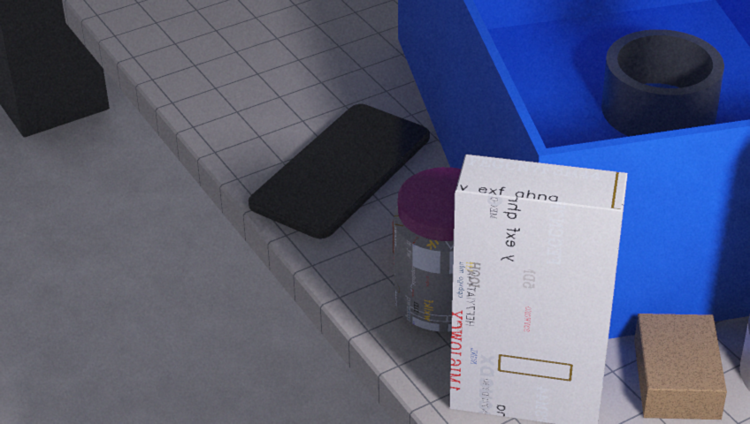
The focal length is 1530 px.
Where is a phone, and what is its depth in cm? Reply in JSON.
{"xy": [339, 170], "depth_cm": 119.2}
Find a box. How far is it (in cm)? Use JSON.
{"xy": [679, 367], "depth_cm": 99.5}
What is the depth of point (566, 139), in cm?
122.8
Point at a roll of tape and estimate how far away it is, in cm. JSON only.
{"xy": [661, 67], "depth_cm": 127.6}
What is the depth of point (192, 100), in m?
1.282
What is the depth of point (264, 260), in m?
1.161
